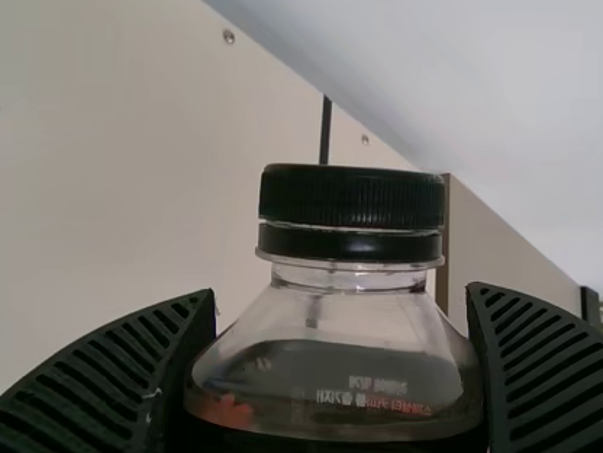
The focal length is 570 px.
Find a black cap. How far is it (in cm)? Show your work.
Pixel: (341, 214)
Edge pixels: (349, 260), (354, 168)
Size in the image = √((354 − 349)² + (260 − 168)²) = 92 px
True size ≈ 1.7 cm
Distance = focal length × true size / size in the image = 570 × 1.7 / 92 = 10.5 cm
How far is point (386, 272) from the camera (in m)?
0.105
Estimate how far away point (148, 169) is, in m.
0.479
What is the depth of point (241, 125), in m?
0.568
